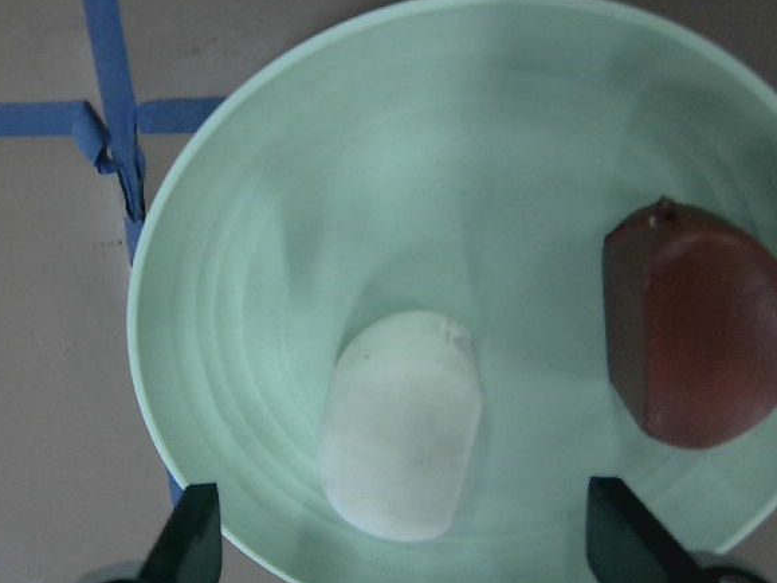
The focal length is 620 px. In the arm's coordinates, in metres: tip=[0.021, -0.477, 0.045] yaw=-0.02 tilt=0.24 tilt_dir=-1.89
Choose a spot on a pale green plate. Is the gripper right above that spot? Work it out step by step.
Pale green plate: at (442, 156)
Going straight down, the gripper lands at: (399, 475)
Error right in the picture: about 0.011 m
Error up in the picture: about 0.080 m
Picture right, in the arm's axes = (cos(yaw), sin(yaw)) = (cos(-0.02), sin(-0.02)) = (1.000, -0.020)
Picture up, in the arm's axes = (-sin(yaw), cos(yaw)) = (0.020, 1.000)
Move = error right * picture right + error up * picture up = 0.011 * (1.000, -0.020) + 0.080 * (0.020, 1.000) = (0.013, 0.080) m
Goal = tip + move = (0.021, -0.477) + (0.013, 0.080) = (0.034, -0.397) m
Distance to move = sqrt(0.013^2 + 0.080^2) = 0.081 m
Lined up (within 0.02 m)? 0.081 >= 0.02, so no
